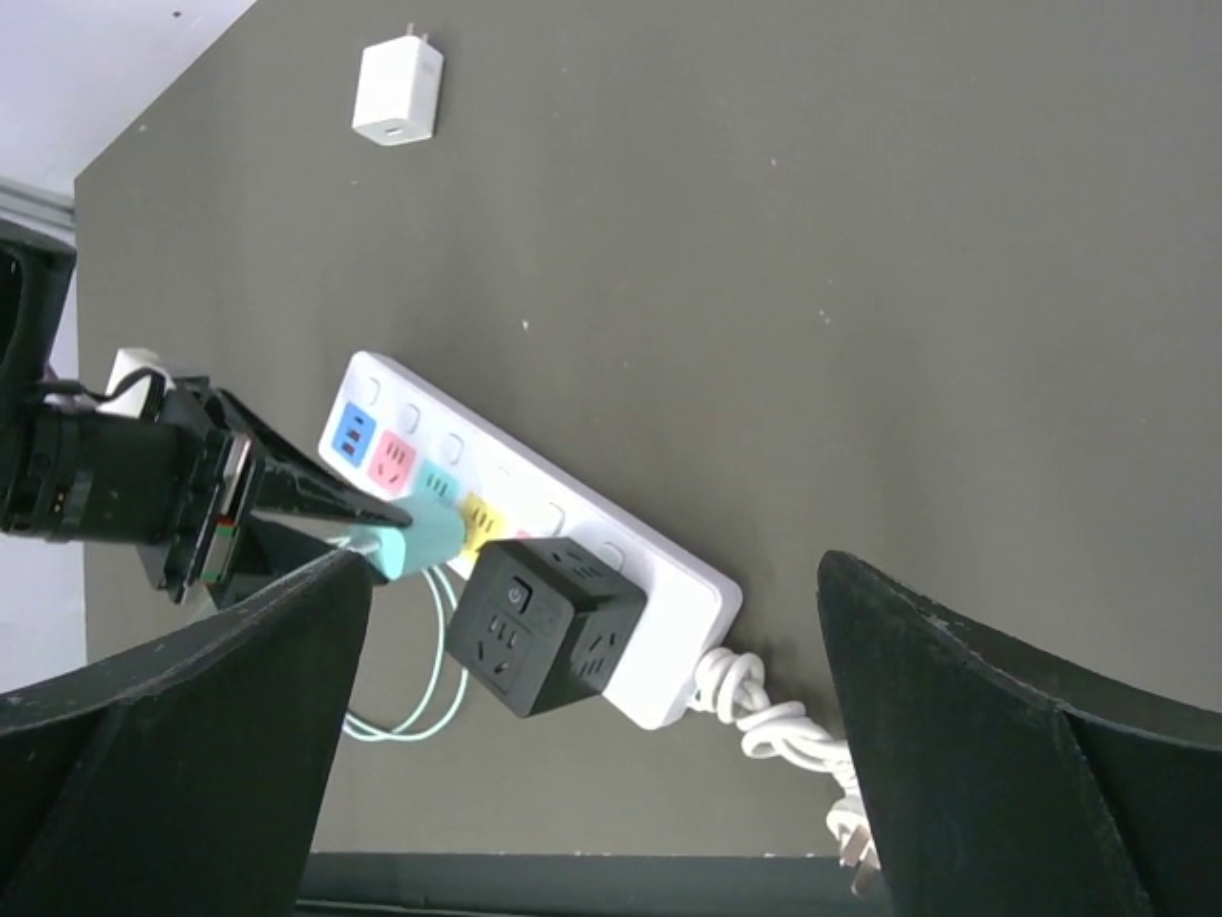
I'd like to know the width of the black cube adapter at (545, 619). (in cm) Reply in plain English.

The width across the black cube adapter at (545, 619) works out to 7.9 cm.

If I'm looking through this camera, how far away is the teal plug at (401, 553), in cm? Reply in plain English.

The distance from the camera to the teal plug at (401, 553) is 37.3 cm.

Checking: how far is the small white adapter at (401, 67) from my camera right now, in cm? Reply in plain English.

The small white adapter at (401, 67) has a depth from the camera of 49.6 cm.

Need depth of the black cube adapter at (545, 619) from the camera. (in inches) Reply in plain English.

The black cube adapter at (545, 619) appears at a camera distance of 12.5 in.

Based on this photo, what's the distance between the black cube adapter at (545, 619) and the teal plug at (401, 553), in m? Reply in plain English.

Between the black cube adapter at (545, 619) and the teal plug at (401, 553), the distance is 0.097 m.

